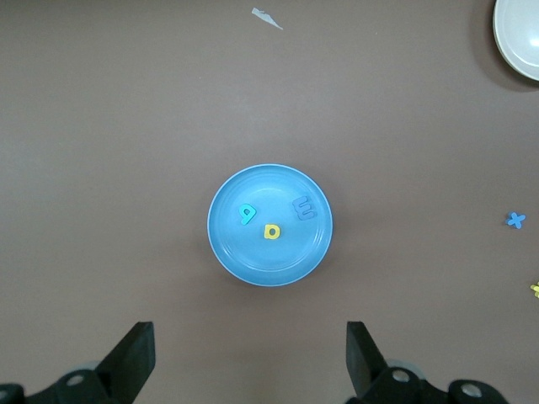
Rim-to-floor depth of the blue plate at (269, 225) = 2.0cm
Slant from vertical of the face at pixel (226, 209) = 70°
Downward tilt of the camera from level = 83°
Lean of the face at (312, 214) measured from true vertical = 77°
